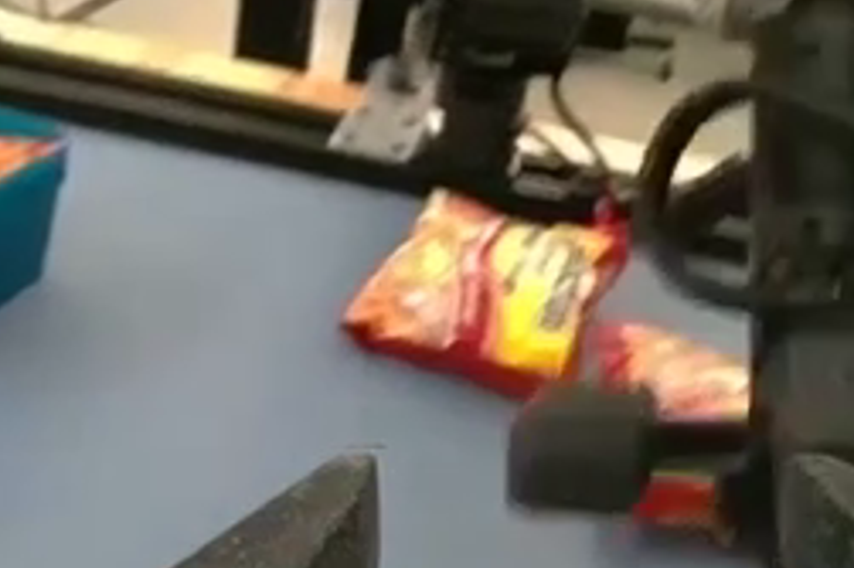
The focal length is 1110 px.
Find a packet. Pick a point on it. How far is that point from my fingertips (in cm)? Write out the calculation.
Where the fingertips would meet: pixel (588, 501), depth: about 11.0 cm
Packet: pixel (471, 304), depth: about 50.4 cm
Forward = object depth - fingertip depth = 50.4 - 11.0 = 39.4 cm
Right of the fingertips: about -1.7 cm
Down from the fingertips: about -2.1 cm
Distance = sqrt(forward^2 + right^2 + down^2) = sqrt(39.4^2 + (-1.7)^2 + (-2.1)^2) = 39.5 cm
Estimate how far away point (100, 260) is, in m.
0.535
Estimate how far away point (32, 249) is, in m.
0.490
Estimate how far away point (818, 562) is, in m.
0.097
